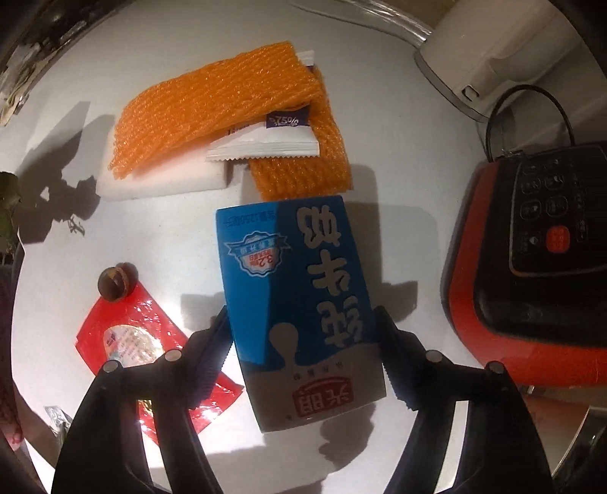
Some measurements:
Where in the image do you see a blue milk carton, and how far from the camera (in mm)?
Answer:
(296, 274), 97 mm
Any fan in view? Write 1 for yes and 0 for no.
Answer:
0
